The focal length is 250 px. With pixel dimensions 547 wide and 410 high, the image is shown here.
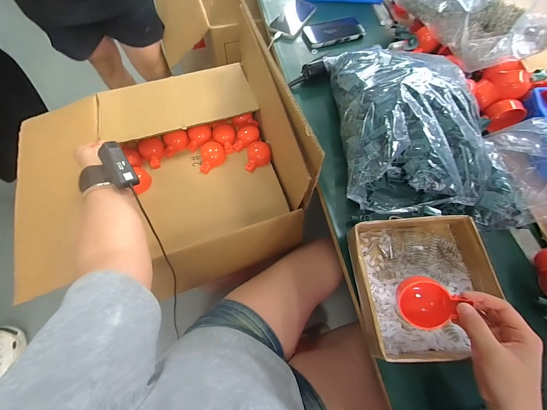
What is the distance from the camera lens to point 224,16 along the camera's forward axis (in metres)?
1.01

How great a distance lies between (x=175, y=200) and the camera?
58.8cm

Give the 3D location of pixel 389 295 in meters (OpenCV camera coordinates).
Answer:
(0.173, 0.135, 0.365)

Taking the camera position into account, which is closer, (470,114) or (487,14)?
(470,114)

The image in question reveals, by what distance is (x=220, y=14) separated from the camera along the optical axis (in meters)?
1.01

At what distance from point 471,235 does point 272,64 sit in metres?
0.42

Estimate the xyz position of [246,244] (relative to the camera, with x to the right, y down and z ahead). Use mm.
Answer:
(-62, 89, 553)

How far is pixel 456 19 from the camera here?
54.2 cm

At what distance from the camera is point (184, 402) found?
7.77 inches

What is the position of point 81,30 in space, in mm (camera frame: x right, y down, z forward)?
(-575, -522, 733)

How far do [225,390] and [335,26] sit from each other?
775 millimetres

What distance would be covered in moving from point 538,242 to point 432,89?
318mm

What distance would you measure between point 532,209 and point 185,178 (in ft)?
2.31

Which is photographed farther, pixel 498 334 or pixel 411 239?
pixel 411 239

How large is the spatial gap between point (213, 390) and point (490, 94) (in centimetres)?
69.2

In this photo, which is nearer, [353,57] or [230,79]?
[353,57]

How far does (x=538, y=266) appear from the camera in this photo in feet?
1.28

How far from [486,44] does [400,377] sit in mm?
596

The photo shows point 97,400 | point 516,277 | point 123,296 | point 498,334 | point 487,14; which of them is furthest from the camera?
point 487,14

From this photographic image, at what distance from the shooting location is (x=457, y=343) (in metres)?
0.34

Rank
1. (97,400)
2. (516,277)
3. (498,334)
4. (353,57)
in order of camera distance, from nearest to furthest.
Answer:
(97,400)
(498,334)
(516,277)
(353,57)

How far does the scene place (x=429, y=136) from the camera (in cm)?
40.6

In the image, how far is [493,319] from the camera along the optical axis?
0.30 metres
